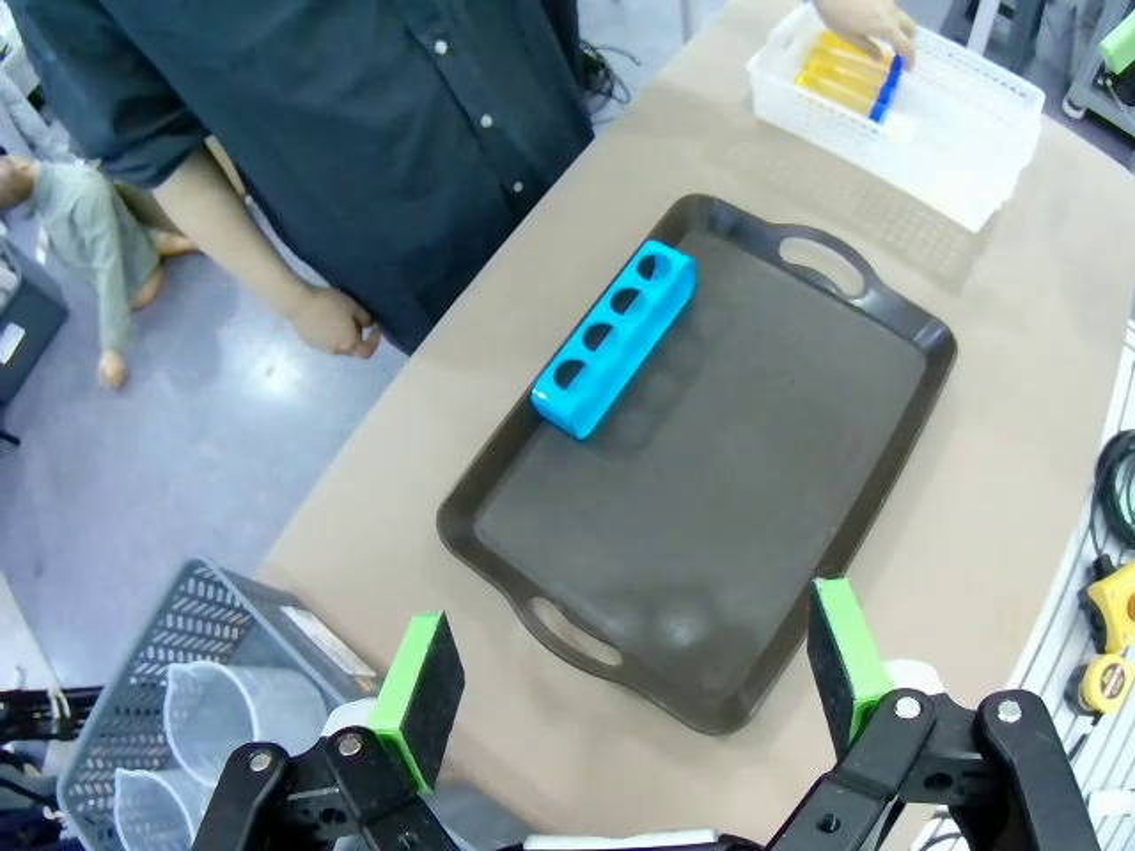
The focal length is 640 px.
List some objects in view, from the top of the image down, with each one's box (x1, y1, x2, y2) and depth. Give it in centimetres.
1. white plastic basket: [747, 4, 1045, 232], 57.3 cm
2. black cable: [580, 41, 640, 117], 183.3 cm
3. yellow tube: [809, 48, 890, 85], 59.0 cm
4. blue plastic holder: [869, 55, 904, 122], 56.9 cm
5. yellow tube: [803, 55, 885, 101], 60.3 cm
6. yellow tube: [796, 73, 874, 117], 58.2 cm
7. dark brown tray: [438, 197, 956, 734], 49.0 cm
8. blue plastic holder: [530, 239, 695, 440], 48.7 cm
9. black cable: [1089, 429, 1135, 557], 53.2 cm
10. gray plastic basket: [59, 560, 380, 851], 46.1 cm
11. clear plastic cup: [163, 661, 328, 785], 42.8 cm
12. clear plastic cup: [114, 768, 211, 851], 36.5 cm

